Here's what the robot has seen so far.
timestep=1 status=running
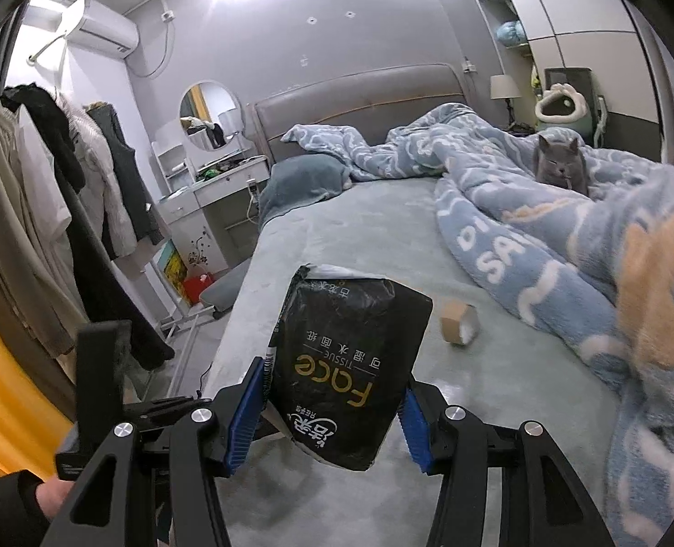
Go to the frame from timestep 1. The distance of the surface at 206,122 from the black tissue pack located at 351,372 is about 81 inches.
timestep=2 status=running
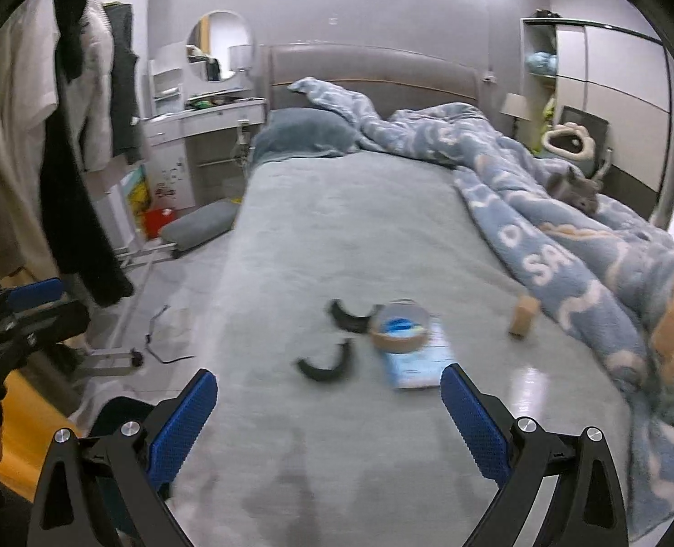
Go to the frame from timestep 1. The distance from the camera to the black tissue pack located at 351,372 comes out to 4 inches.
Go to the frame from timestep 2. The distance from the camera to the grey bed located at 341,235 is 17 inches.
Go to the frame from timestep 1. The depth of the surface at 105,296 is 22 inches.
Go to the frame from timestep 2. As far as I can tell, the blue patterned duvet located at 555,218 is 13 inches from the camera.
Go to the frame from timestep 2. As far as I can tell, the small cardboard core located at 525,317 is 9 inches from the camera.
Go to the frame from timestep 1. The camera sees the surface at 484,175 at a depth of 18 inches.
